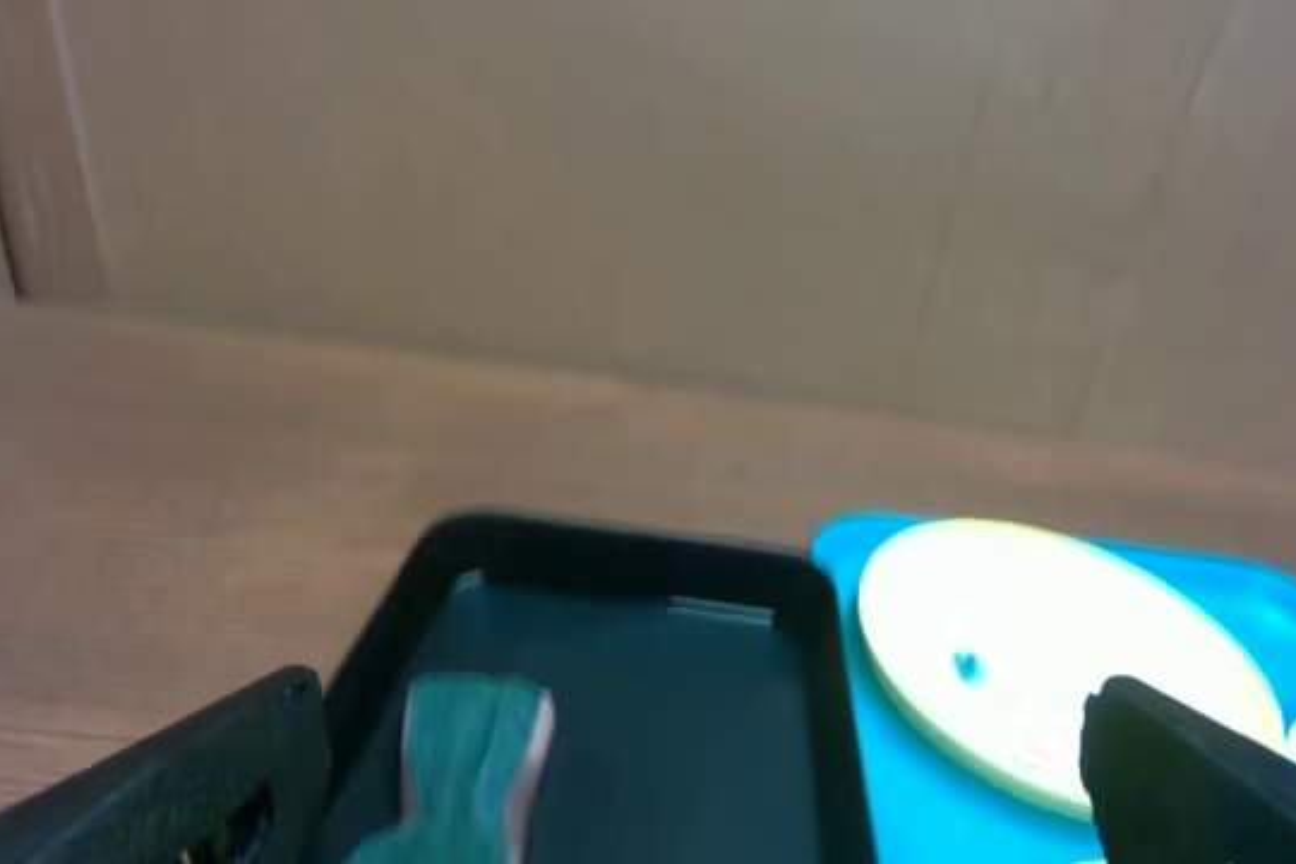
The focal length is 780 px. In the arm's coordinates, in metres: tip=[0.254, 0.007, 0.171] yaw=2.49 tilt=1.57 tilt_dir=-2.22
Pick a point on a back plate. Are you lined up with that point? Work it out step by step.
Back plate: pixel (1054, 649)
Going straight down, the gripper lands: below the image
Offset right in the image ≈ 0.199 m
Offset up in the image ≈ 0.229 m
Image right, in the arm's axes = (cos(yaw), sin(yaw)) = (cos(2.49), sin(2.49)) = (-0.795, 0.606)
Image up, in the arm's axes = (-sin(yaw), cos(yaw)) = (-0.606, -0.795)
Move = offset right × image right + offset up × image up = 0.199 × (-0.795, 0.606) + 0.229 × (-0.606, -0.795) = (-0.297, -0.061) m
New position = tip + move = (0.254, 0.007) + (-0.297, -0.061) = (-0.043, -0.054) m
Length of the move = √((-0.297)² + (-0.061)²) = 0.303 m
Lined up (within 0.02 m)? 0.303 ≥ 0.02, so no
